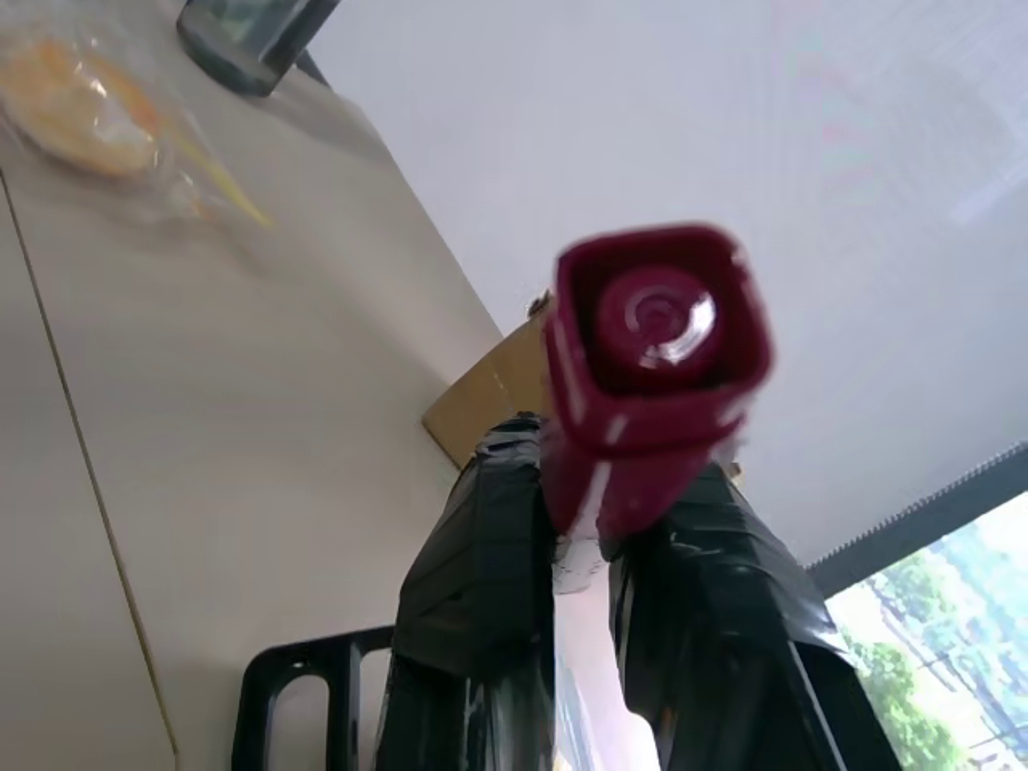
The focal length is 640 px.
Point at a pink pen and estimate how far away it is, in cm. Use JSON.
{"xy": [654, 333], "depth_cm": 5.5}
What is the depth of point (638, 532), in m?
0.07
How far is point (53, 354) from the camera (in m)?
0.23
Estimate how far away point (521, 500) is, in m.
0.07
